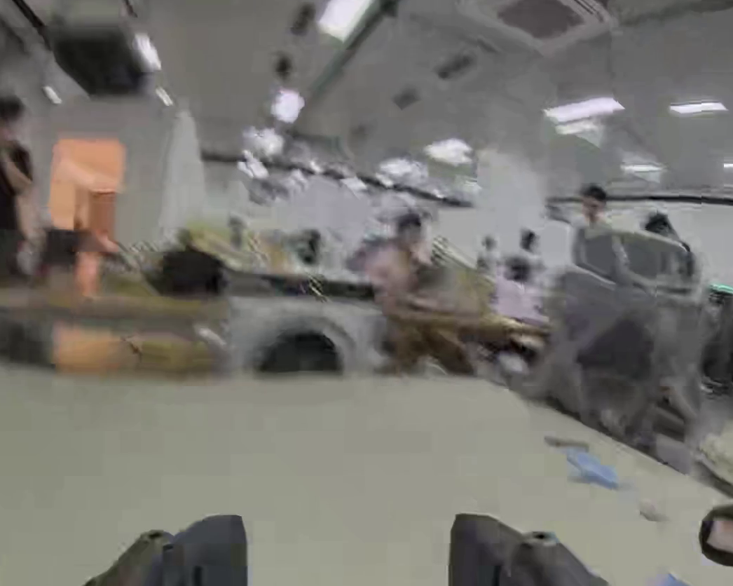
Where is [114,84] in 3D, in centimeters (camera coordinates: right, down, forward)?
(-328.0, -292.4, 422.9)

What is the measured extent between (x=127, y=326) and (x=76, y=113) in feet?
19.482

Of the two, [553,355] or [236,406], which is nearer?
[236,406]

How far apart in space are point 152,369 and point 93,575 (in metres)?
1.397

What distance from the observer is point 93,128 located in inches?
192.48

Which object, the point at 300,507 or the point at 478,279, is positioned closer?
the point at 300,507

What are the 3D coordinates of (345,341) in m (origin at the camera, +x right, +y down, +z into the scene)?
(-0.079, 0.179, 1.480)

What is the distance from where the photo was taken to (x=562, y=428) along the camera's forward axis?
94.9 centimetres

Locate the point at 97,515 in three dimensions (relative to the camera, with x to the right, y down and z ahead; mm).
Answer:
(-352, 282, 384)

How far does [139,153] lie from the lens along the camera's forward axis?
525.4cm

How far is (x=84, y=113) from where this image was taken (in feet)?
15.607

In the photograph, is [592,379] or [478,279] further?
[478,279]

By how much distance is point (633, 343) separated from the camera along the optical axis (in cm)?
110.7

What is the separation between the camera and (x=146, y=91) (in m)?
5.038

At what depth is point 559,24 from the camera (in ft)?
8.953

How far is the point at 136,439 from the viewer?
0.623 metres

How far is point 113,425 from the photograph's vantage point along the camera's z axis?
66.1cm

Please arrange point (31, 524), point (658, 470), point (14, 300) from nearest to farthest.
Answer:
point (31, 524)
point (658, 470)
point (14, 300)

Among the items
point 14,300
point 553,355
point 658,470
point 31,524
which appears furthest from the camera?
point 553,355

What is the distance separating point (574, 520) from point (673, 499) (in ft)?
0.906

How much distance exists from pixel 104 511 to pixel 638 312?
143.7cm

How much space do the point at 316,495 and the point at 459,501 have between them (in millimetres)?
231

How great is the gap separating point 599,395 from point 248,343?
4.007 ft
